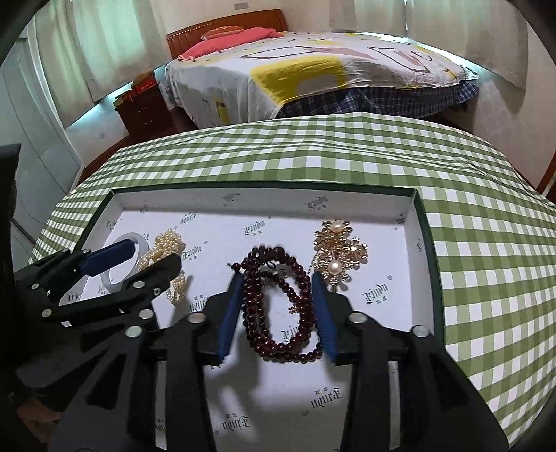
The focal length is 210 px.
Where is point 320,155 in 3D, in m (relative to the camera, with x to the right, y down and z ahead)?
(0.043, -0.071, 0.211)

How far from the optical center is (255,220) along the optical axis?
0.609 ft

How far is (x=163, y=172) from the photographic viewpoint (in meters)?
0.273

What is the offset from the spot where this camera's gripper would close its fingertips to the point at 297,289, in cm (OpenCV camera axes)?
(1.2, 0.8, 1.1)

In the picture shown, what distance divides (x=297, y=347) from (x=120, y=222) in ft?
0.832

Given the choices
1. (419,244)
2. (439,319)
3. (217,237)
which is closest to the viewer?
(439,319)

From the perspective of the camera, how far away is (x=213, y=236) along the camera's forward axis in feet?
0.599

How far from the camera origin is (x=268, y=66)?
34.2cm

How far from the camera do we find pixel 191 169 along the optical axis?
10.32 inches

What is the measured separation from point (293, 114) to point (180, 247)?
339mm

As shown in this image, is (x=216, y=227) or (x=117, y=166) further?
(x=117, y=166)

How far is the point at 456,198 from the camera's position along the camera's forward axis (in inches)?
6.34

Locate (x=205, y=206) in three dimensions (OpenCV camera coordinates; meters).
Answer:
(-0.070, -0.017, 0.198)

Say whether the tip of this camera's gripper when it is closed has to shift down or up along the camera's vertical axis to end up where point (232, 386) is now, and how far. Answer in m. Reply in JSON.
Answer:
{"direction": "down", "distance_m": 0.068}

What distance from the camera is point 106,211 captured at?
0.682 feet

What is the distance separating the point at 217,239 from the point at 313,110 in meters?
0.376

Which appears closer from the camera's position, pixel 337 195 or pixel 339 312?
pixel 339 312

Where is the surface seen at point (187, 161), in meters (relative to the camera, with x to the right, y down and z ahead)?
(-0.128, -0.088, 0.276)

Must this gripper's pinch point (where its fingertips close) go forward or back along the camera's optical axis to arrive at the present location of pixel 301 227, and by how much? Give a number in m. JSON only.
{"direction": "forward", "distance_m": 0.044}

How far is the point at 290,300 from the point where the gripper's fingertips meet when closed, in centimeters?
1.8

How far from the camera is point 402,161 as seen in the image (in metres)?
0.202

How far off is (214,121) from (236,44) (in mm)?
1361

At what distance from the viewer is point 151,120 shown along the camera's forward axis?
1594mm

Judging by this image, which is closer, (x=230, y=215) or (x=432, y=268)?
(x=432, y=268)

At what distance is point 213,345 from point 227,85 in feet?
1.727

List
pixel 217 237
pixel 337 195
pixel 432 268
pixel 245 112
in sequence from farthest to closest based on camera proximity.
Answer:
pixel 245 112
pixel 217 237
pixel 337 195
pixel 432 268

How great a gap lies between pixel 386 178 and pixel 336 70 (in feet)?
1.145
